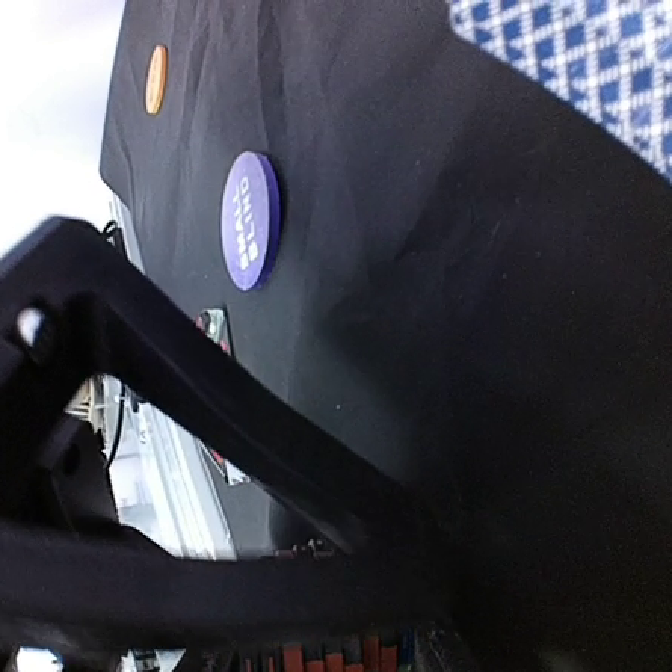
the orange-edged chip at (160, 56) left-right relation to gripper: Left
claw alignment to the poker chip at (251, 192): 2.4 cm to the left and 6.8 cm up
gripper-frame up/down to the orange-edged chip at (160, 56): 14.6 cm up
